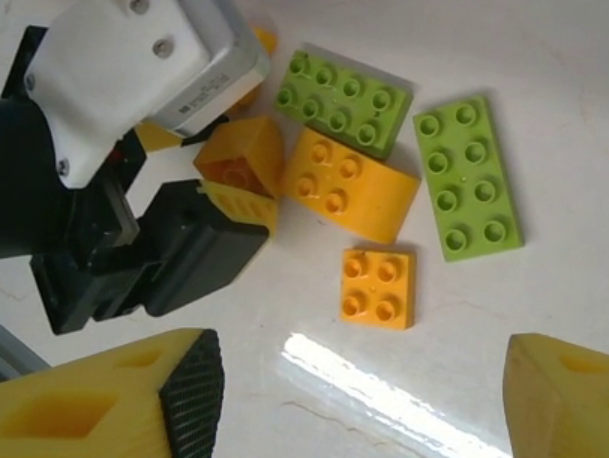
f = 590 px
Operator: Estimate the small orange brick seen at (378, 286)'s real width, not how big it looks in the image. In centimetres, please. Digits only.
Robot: 3.3
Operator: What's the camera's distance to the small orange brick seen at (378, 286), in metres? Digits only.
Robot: 0.253
